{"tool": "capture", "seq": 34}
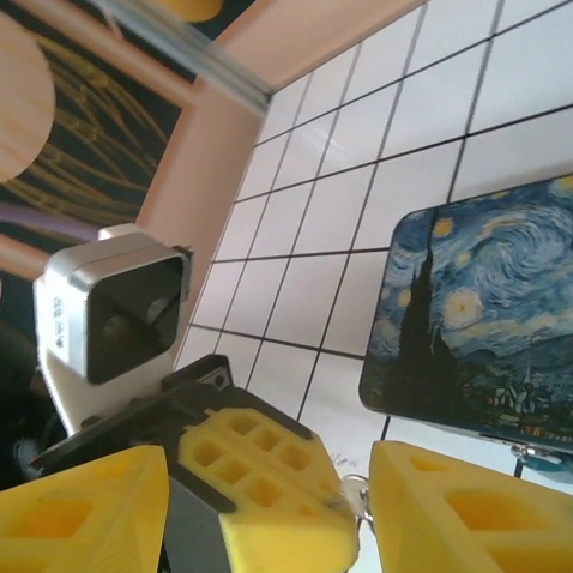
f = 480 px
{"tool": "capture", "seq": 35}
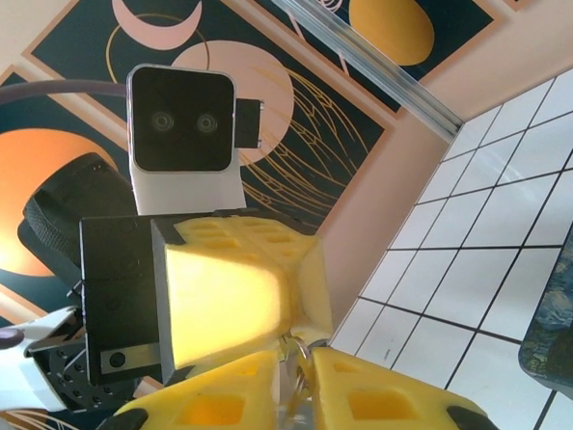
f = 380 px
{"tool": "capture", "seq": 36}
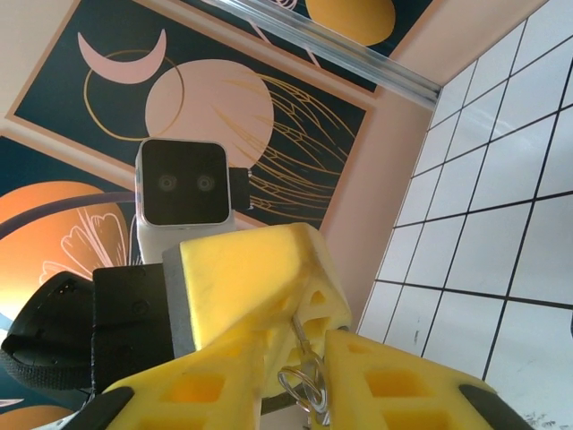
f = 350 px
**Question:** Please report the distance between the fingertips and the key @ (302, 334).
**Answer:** 4 millimeters from the fingertips.

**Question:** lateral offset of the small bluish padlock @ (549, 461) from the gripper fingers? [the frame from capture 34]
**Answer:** 139 millimeters right.

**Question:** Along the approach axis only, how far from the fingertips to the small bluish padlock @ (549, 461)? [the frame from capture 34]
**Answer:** Approximately 100 millimeters.

